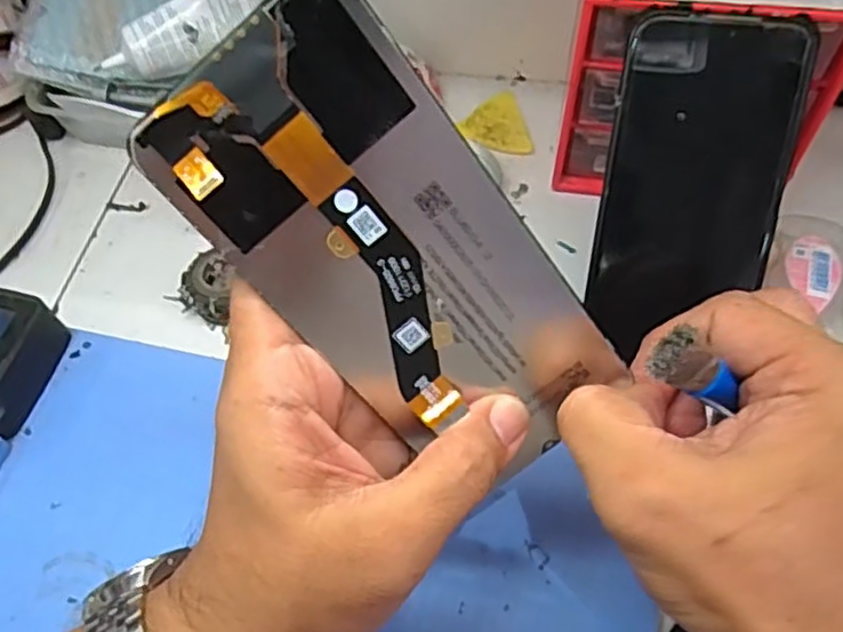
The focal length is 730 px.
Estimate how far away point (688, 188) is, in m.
0.328
